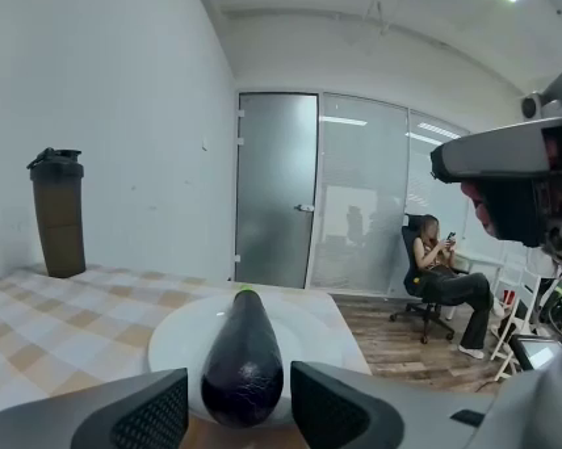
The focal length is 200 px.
**Work out how far the chair seen at 412,257 is from the camera's viewpoint. Roughly is fine. If it isn't there, say "n/a".**
1848 mm

**If I'm looking through this camera, how far away is the plate seen at 177,336? Roughly is fine. If it isn't there, say "n/a".**
132 mm

**i need the depth for the point at 393,344
Roughly is fine.**
1528 mm

**Give a pixel on an eggplant, and its distance along the optical axis in mm. If it isn't there, say "n/a".**
244,357, 83 mm

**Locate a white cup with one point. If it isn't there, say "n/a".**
n/a

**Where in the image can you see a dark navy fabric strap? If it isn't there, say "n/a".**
n/a

